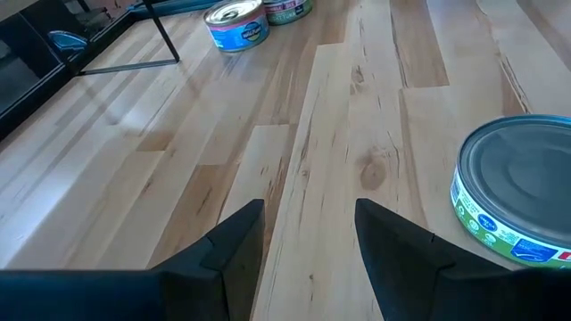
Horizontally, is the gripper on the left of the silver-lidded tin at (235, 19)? no
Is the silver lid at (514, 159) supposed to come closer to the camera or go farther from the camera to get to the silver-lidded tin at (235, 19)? farther
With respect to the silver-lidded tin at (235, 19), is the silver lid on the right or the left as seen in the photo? right
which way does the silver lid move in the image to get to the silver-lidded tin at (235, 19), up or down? up
